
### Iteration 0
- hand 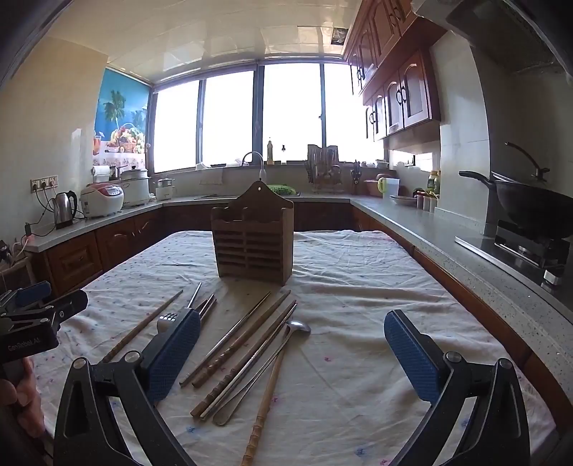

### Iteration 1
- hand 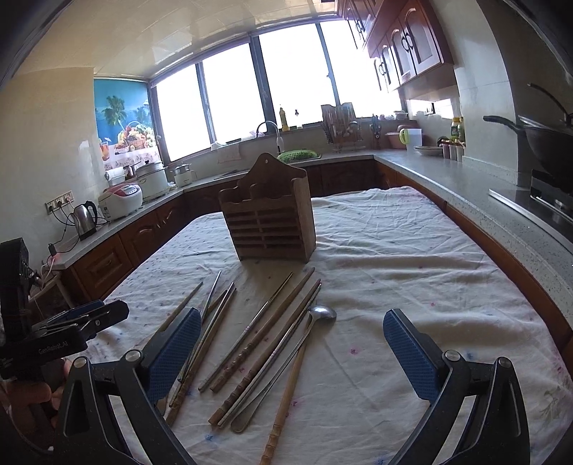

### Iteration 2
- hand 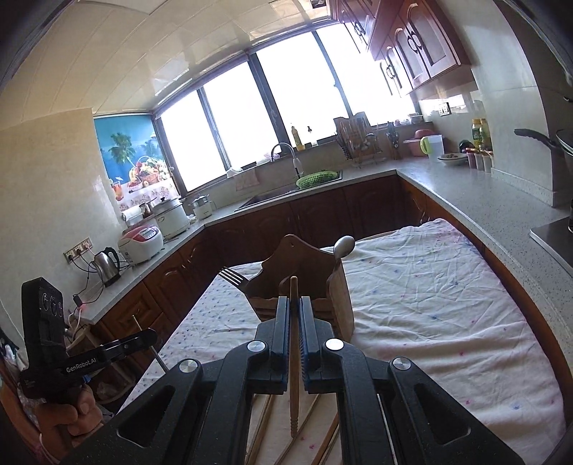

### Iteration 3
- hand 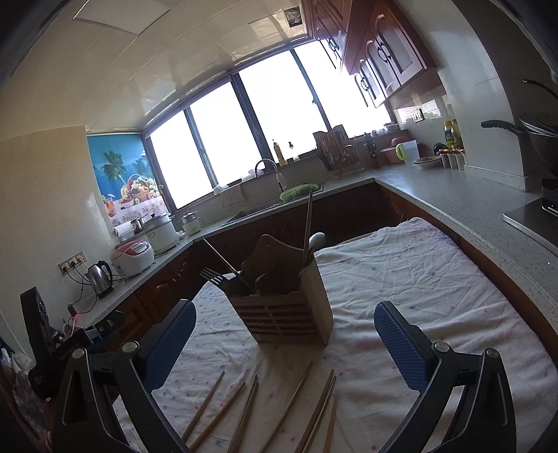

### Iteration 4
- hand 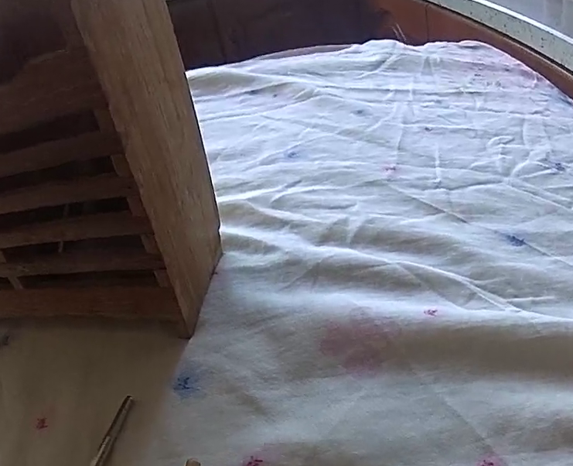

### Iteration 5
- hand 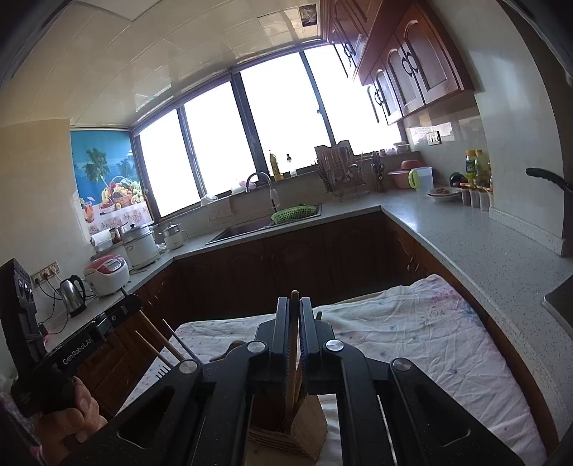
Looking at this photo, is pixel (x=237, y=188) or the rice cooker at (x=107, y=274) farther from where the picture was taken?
pixel (x=237, y=188)

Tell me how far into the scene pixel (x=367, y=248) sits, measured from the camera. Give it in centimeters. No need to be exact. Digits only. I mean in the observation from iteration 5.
122

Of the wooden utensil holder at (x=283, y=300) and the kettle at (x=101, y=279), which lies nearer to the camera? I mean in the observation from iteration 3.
wooden utensil holder

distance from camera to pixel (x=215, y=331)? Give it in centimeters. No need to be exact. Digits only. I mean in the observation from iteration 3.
45

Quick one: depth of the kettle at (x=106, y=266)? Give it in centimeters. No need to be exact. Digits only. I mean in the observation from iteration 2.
105

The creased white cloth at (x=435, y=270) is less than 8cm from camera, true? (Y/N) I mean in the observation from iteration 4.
N

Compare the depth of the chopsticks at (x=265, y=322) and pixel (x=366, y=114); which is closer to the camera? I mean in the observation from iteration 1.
chopsticks at (x=265, y=322)

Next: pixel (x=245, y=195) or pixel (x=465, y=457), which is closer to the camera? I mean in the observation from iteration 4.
pixel (x=465, y=457)

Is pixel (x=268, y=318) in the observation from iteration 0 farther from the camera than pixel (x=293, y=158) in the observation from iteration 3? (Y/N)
N

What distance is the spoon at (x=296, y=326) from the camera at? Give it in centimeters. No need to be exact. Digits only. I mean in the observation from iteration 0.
28

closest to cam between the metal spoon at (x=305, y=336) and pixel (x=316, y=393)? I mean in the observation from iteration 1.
pixel (x=316, y=393)

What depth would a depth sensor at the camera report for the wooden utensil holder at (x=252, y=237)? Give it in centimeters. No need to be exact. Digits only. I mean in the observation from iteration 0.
40

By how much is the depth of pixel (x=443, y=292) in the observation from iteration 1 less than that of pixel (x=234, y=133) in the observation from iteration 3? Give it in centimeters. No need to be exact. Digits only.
176

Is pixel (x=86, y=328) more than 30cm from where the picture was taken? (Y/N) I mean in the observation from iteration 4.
N

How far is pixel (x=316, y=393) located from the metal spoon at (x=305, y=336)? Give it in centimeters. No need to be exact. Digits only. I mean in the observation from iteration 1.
7

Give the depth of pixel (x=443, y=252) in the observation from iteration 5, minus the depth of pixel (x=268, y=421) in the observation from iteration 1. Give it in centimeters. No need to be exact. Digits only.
34

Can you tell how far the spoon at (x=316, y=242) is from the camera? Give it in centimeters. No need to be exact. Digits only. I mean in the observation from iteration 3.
32

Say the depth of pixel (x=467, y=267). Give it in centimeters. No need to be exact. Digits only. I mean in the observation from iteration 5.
39

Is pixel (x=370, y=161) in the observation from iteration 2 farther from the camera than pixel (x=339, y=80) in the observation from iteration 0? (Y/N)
N

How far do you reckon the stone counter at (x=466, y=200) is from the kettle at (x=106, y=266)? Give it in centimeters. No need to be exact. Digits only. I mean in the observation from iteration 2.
183

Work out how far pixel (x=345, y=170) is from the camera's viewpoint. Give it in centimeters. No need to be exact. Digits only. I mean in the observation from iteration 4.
27

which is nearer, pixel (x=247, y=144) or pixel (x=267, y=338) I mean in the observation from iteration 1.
pixel (x=267, y=338)

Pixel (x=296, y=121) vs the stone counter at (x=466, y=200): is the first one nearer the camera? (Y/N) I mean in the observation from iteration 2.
N

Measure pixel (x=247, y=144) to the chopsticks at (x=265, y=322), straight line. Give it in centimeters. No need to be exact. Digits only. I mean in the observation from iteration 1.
191

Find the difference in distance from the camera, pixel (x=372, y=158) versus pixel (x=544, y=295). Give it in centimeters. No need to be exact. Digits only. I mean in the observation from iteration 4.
10

